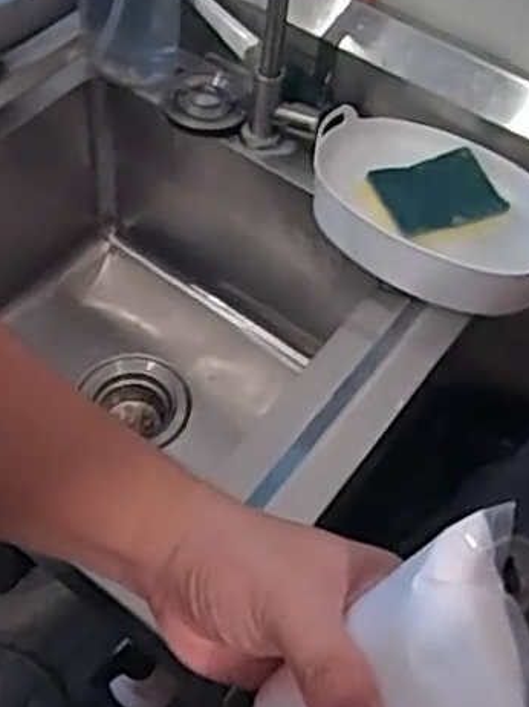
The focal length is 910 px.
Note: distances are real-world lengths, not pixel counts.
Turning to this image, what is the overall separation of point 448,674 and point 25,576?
1106 millimetres

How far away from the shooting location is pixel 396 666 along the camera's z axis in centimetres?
31.9

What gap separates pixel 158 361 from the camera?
3.098 feet

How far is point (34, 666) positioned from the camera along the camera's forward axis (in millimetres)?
1282

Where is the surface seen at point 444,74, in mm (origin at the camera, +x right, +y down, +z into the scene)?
(149, -231, 746)

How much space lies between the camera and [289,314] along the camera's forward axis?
920 millimetres

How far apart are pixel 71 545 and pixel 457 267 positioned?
387mm

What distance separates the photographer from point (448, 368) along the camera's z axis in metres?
0.987

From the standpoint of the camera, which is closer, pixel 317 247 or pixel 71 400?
pixel 71 400

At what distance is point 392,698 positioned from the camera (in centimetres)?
31.4

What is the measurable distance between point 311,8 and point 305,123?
97mm

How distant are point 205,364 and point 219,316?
0.186ft

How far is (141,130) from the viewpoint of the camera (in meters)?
0.892

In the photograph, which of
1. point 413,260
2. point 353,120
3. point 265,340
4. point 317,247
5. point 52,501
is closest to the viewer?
point 52,501

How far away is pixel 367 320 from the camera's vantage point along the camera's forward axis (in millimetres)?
734

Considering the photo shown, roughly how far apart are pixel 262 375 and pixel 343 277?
151mm

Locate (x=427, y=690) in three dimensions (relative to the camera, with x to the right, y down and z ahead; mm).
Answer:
(53, 109, 308)

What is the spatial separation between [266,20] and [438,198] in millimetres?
233

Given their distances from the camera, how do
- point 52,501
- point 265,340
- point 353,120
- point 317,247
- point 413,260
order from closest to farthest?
point 52,501 < point 413,260 < point 353,120 < point 317,247 < point 265,340

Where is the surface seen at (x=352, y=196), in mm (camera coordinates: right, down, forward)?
(69, -123, 709)

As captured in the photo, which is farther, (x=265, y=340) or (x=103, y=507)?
(x=265, y=340)

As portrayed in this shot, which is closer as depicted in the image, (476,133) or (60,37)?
(476,133)

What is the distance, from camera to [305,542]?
0.373m
